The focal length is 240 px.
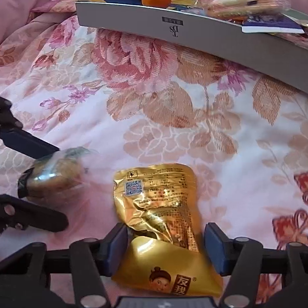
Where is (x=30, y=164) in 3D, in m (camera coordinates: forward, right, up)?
(0.205, -0.115, -0.008)

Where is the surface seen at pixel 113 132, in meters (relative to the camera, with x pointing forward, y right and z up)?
(0.226, -0.038, 0.021)

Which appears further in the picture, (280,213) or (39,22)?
(39,22)

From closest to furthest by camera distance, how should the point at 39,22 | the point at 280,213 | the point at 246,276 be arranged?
1. the point at 246,276
2. the point at 280,213
3. the point at 39,22

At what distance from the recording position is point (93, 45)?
312mm

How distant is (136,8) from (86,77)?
4.60 inches

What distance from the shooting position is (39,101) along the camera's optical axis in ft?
0.901

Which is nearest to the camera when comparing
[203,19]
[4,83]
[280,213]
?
[280,213]

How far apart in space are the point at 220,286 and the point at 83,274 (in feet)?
0.235

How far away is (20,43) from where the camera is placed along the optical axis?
38.2 centimetres

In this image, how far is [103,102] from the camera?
0.839 feet

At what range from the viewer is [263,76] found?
0.190 meters

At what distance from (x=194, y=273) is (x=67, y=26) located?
1.336ft

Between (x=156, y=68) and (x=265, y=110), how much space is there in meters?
0.130

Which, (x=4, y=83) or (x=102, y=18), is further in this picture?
(x=4, y=83)

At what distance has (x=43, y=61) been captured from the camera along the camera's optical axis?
34.0 cm

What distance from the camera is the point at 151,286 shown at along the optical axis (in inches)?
4.11

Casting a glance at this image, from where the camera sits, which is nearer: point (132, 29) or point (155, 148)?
point (155, 148)

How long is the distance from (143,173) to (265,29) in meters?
0.131

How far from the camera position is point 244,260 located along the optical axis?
0.074 metres

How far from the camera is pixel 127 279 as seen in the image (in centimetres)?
10.8

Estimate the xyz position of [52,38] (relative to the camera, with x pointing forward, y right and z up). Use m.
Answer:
(0.362, -0.175, 0.202)

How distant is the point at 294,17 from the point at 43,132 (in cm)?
40.5
